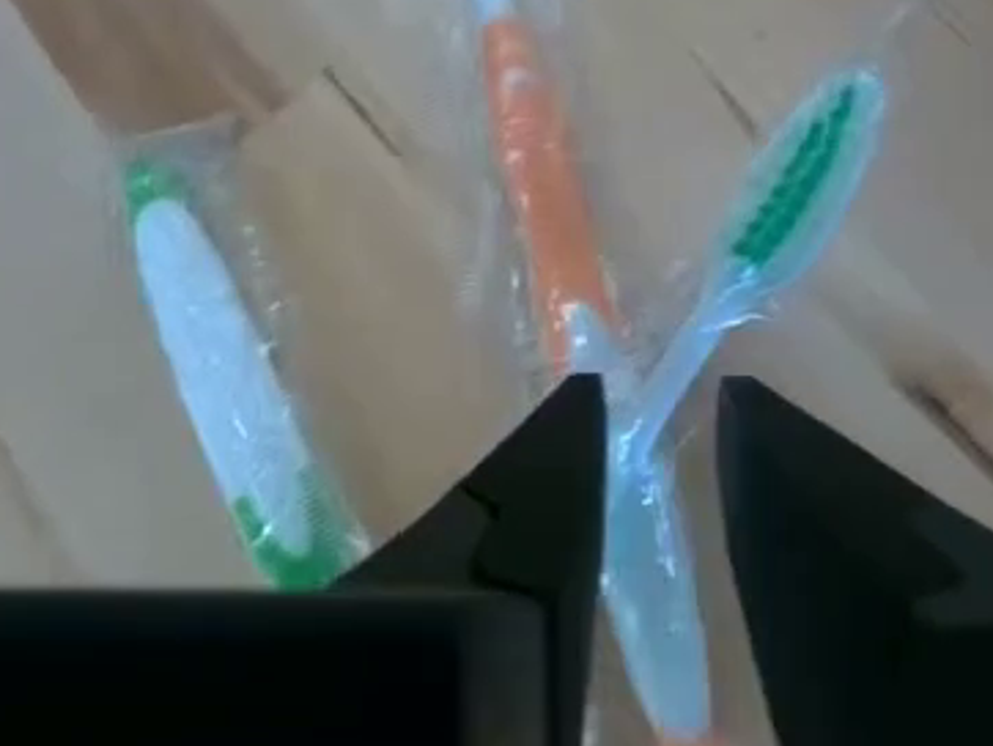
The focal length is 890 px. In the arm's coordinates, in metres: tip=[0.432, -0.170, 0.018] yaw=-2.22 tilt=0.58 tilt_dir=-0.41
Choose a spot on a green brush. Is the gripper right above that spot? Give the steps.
Green brush: pixel (752, 270)
Going straight down, the gripper lands at: (671, 414)
Gap right in the image ~ 0.012 m
Gap up in the image ~ 0.022 m
Image right, in the arm's axes = (cos(yaw), sin(yaw)) = (cos(-2.22), sin(-2.22)) = (-0.605, -0.797)
Image up, in the arm's axes = (-sin(yaw), cos(yaw)) = (0.797, -0.605)
Move = gap right * image right + gap up * image up = 0.012 * (-0.605, -0.797) + 0.022 * (0.797, -0.605) = (0.010, -0.023) m
Target = tip + move = (0.432, -0.170) + (0.010, -0.023) = (0.442, -0.193) m
Length of the move = sqrt(0.010**2 + (-0.023)**2) = 0.025 m
Lined up (within 0.02 m)? 0.025 >= 0.02, so no
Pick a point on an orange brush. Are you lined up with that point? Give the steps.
Orange brush: pixel (539, 198)
Going straight down, the gripper lands at: (671, 414)
Gap right in the image ~ -0.021 m
Gap up in the image ~ 0.034 m
Image right, in the arm's axes = (cos(yaw), sin(yaw)) = (cos(-2.22), sin(-2.22)) = (-0.605, -0.797)
Image up, in the arm's axes = (-sin(yaw), cos(yaw)) = (0.797, -0.605)
Move = gap right * image right + gap up * image up = -0.021 * (-0.605, -0.797) + 0.034 * (0.797, -0.605) = (0.040, -0.004) m
Target = tip + move = (0.432, -0.170) + (0.040, -0.004) = (0.472, -0.174) m
Length of the move = sqrt(0.040**2 + (-0.004)**2) = 0.040 m
Lined up (within 0.02 m)? 0.040 >= 0.02, so no
